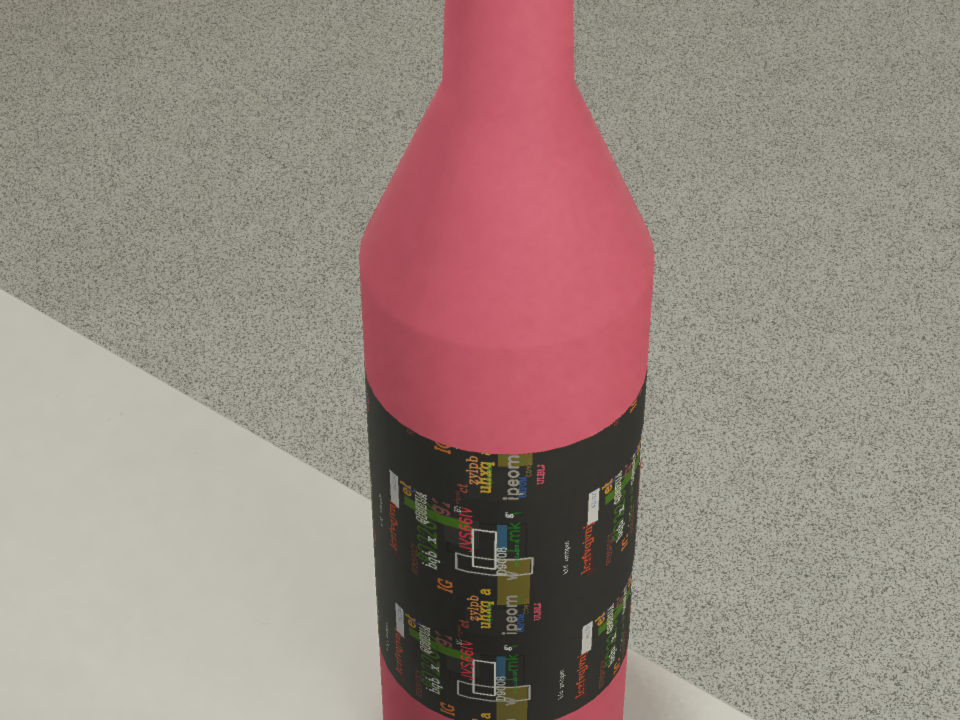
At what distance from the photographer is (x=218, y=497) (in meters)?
0.723

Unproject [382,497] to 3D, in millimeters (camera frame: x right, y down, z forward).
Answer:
(-27, 38, 563)

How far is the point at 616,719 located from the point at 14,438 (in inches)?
10.03

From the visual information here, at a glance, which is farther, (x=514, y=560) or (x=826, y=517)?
(x=826, y=517)

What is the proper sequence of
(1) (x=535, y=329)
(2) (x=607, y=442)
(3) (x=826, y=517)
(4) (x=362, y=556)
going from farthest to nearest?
(3) (x=826, y=517)
(4) (x=362, y=556)
(2) (x=607, y=442)
(1) (x=535, y=329)

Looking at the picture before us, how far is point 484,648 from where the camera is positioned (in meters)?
0.573

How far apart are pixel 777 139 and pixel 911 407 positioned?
0.414 meters

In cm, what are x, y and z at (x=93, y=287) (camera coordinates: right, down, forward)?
(-36.5, -6.8, 193.6)

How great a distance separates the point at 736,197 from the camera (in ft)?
6.694

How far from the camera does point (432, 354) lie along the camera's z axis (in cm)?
50.7

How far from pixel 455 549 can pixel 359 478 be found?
3.930ft

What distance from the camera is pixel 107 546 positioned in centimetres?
70.5

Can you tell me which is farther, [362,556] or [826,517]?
[826,517]

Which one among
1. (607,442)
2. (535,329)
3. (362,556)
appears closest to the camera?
(535,329)

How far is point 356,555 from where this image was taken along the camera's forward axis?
70.2cm

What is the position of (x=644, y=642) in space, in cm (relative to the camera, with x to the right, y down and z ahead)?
(12.9, 22.1, 160.6)

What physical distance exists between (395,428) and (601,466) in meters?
0.055

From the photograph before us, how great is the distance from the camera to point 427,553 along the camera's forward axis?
1.827ft

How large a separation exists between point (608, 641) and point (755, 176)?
1.517m

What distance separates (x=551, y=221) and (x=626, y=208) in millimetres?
28

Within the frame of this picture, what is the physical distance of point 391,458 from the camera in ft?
1.789

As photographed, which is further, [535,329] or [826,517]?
[826,517]

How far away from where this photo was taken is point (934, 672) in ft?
5.191
